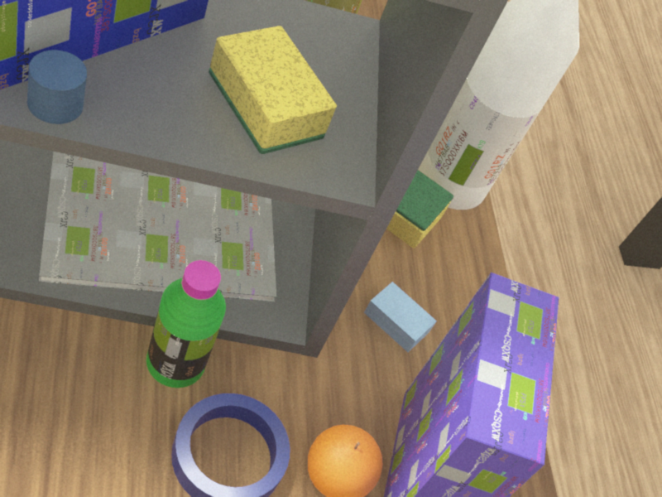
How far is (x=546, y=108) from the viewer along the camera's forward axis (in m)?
2.752

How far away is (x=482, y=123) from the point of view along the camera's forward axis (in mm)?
1009

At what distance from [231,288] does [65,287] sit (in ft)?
0.501

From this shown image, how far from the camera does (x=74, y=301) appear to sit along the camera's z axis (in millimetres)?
888

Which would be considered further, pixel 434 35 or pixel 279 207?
pixel 279 207

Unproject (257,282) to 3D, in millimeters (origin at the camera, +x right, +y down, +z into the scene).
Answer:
(-71, 33, 944)

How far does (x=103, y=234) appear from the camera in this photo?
92.7 cm

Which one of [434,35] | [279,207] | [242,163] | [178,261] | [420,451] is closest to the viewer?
[434,35]

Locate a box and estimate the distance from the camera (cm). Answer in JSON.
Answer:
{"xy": [480, 399], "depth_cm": 71.0}

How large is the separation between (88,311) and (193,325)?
0.146 meters

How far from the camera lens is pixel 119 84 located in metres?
0.764

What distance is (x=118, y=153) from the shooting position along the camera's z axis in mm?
728

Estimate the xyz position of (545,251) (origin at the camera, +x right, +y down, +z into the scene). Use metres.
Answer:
(0.534, 0.007, 2.422)

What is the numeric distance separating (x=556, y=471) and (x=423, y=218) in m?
1.194

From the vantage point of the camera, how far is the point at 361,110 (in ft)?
2.700

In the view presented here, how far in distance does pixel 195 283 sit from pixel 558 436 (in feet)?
4.931

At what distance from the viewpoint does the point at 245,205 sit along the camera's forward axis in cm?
99.7

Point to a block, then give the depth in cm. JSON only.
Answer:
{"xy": [400, 316], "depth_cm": 97.3}

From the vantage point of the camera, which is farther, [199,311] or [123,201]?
[123,201]
